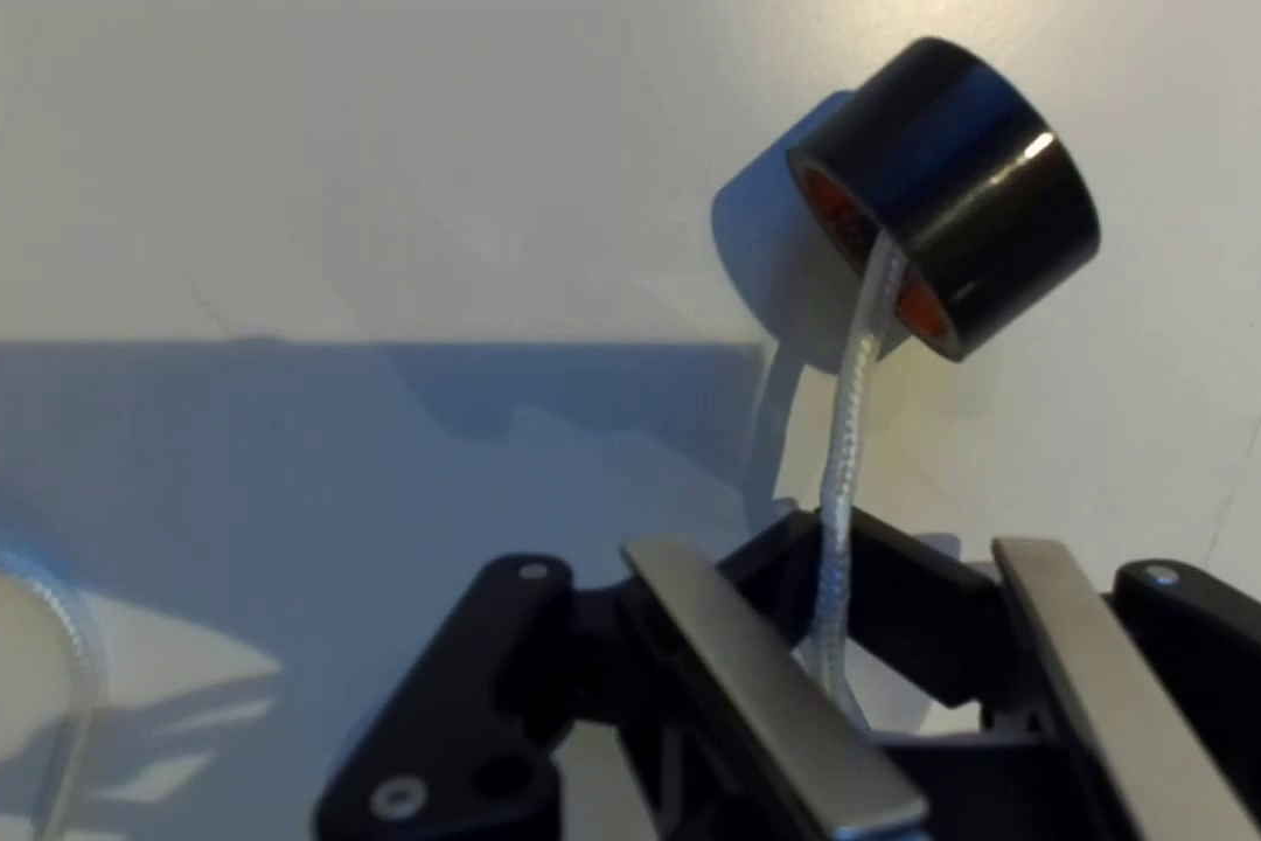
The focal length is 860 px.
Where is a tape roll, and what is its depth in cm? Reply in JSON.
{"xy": [935, 161], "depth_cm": 12.3}
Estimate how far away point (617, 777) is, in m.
0.193
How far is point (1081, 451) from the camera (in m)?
0.176
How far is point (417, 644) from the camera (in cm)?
18.2
